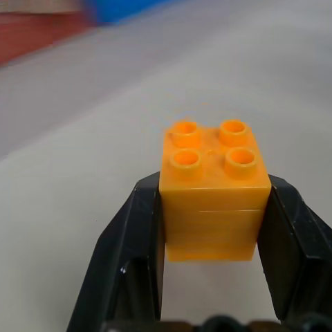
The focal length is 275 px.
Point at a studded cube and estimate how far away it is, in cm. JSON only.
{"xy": [214, 188], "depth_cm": 7.5}
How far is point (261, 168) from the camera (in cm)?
8.1
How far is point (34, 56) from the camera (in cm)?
34.0
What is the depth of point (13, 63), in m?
0.319
